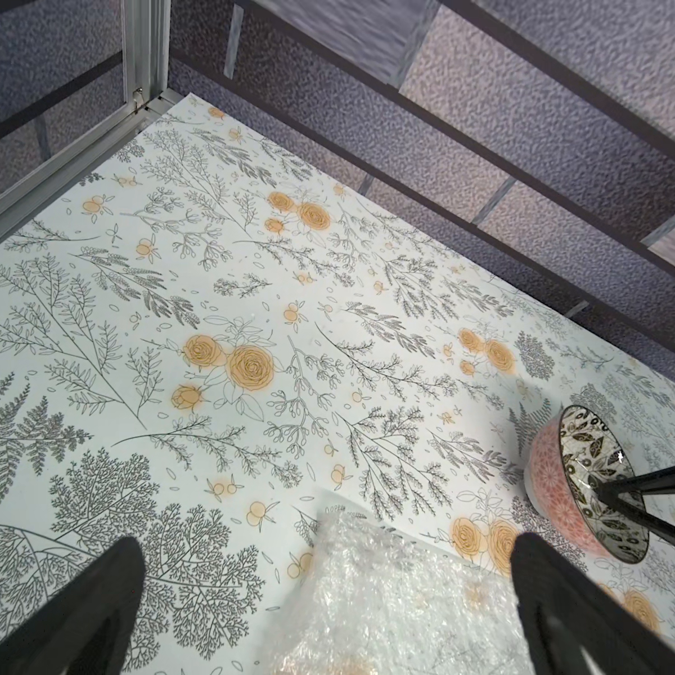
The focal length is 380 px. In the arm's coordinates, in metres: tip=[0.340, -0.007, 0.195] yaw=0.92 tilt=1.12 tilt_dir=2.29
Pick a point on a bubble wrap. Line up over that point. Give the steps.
Bubble wrap: at (390, 608)
Spot straight below the gripper: (214, 590)
Error right in the image ≈ 0.119 m
Error up in the image ≈ -0.008 m
Image right, in the arm's axes = (cos(yaw), sin(yaw)) = (cos(0.92), sin(0.92)) = (0.606, 0.796)
Image up, in the arm's axes = (-sin(yaw), cos(yaw)) = (-0.796, 0.606)
Move = error right · image right + error up · image up = 0.119 · (0.606, 0.796) + (-0.008) · (-0.796, 0.606) = (0.078, 0.090) m
Goal = tip + move = (0.340, -0.007) + (0.078, 0.090) = (0.418, 0.083) m
Distance to move = √(0.078² + 0.090²) = 0.119 m
Lined up before moving (within 0.02 m)? 0.119 ≥ 0.02, so no
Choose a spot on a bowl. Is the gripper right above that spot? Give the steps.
Bowl: at (577, 455)
Spot straight below the gripper: (214, 590)
Error right in the image ≈ 0.306 m
Error up in the image ≈ 0.100 m
Image right, in the arm's axes = (cos(yaw), sin(yaw)) = (cos(0.92), sin(0.92)) = (0.606, 0.796)
Image up, in the arm's axes = (-sin(yaw), cos(yaw)) = (-0.796, 0.606)
Move = error right · image right + error up · image up = 0.306 · (0.606, 0.796) + 0.100 · (-0.796, 0.606) = (0.106, 0.304) m
Goal = tip + move = (0.340, -0.007) + (0.106, 0.304) = (0.446, 0.297) m
Distance to move = √(0.106² + 0.304²) = 0.322 m
Lined up (within 0.02 m)? 0.322 ≥ 0.02, so no
